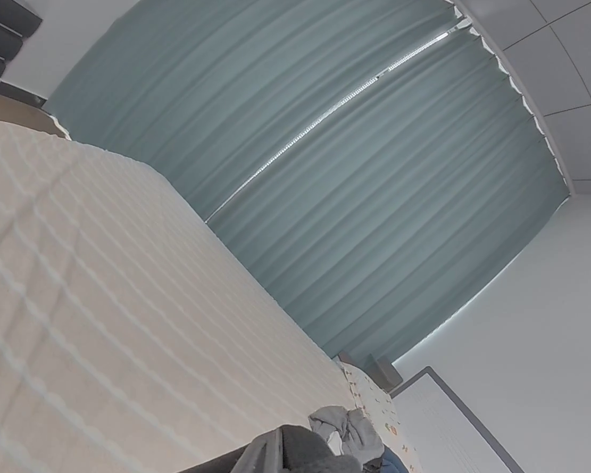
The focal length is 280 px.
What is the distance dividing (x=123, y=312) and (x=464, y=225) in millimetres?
2116

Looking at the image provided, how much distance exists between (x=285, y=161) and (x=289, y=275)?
73.7 centimetres

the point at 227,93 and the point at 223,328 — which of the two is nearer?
the point at 223,328

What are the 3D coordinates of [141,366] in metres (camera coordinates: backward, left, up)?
(-0.356, 0.240, -0.193)

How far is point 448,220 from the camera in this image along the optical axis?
185.4 centimetres

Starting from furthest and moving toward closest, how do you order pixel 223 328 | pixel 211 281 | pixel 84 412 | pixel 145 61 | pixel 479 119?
pixel 479 119
pixel 145 61
pixel 211 281
pixel 223 328
pixel 84 412

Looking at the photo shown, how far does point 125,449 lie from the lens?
8.79 inches

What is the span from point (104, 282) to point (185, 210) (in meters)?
0.92

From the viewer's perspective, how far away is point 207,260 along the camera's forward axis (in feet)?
3.36

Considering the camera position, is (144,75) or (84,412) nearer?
(84,412)

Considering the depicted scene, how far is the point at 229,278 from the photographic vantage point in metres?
1.09

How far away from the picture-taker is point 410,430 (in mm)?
1233

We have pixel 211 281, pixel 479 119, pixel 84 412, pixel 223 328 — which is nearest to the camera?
pixel 84 412

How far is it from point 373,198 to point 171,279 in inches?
57.51

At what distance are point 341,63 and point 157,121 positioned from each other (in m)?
1.25

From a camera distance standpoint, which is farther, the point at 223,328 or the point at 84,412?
the point at 223,328

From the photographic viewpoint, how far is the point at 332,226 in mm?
1811

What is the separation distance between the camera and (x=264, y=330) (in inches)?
37.88

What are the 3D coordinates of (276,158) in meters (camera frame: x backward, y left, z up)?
(-1.756, 0.114, 0.493)

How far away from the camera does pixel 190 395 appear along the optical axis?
0.39 metres

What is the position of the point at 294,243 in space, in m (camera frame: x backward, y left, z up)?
(-1.804, 0.007, -0.043)

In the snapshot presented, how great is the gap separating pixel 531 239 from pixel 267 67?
7.749ft

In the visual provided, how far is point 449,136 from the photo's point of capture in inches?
71.23
